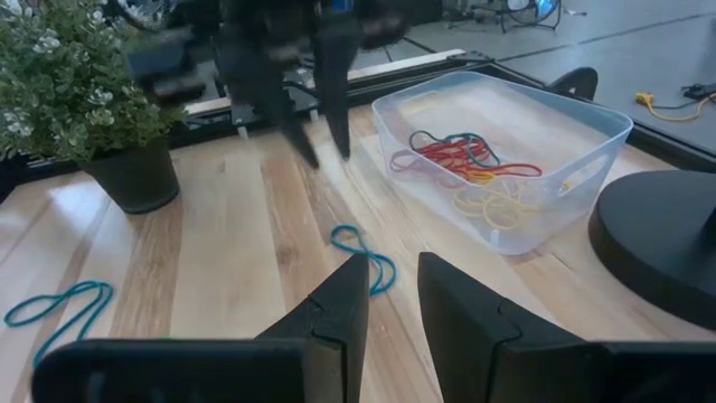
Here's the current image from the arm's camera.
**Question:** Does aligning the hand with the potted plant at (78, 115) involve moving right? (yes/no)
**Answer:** no

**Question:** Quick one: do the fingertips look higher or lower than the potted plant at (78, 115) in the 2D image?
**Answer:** lower

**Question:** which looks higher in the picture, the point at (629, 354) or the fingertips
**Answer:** the fingertips

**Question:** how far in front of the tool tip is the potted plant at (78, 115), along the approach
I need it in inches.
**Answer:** 7.7

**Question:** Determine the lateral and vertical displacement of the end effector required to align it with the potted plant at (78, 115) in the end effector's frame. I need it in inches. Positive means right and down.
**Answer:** [-9.2, -0.8]

